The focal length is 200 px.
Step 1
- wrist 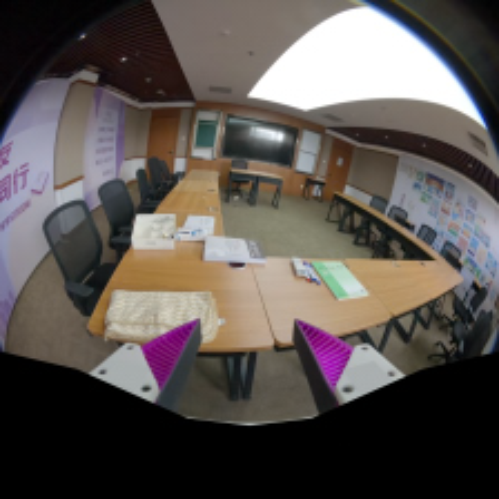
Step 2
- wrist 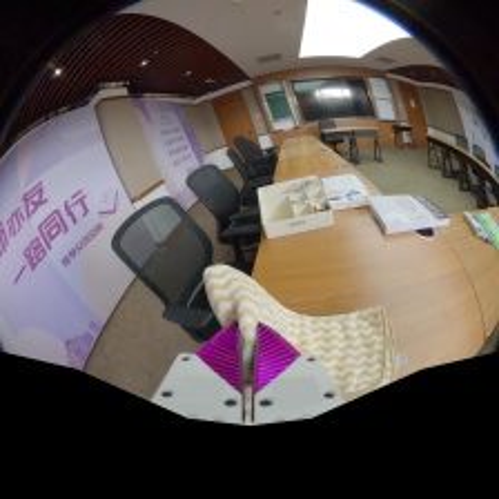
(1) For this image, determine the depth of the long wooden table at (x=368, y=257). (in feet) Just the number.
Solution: 1.3
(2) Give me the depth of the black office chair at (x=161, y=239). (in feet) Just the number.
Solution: 2.8
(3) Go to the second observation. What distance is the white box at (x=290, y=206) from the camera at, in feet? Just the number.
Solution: 2.0
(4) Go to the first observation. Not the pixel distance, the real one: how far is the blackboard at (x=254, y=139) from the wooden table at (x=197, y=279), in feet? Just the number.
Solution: 18.4
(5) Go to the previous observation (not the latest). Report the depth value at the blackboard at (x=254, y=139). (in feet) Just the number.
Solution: 17.0
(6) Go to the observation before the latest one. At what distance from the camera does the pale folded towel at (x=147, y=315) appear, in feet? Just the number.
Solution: 1.6
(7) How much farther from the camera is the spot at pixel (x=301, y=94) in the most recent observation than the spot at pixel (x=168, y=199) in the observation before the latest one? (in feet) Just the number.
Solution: 7.5
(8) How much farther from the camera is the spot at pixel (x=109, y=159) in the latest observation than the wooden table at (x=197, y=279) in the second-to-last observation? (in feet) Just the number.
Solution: 3.5
